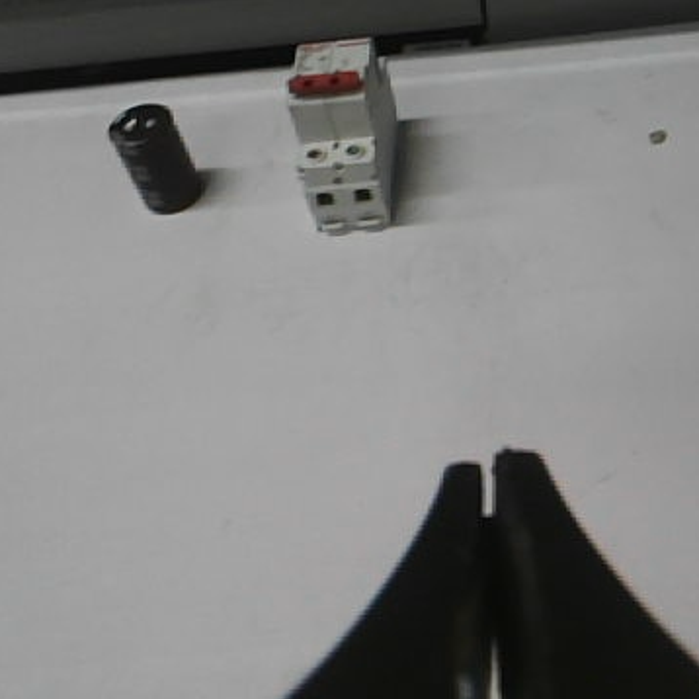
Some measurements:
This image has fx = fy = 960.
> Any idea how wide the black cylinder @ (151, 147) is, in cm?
2.8 cm.
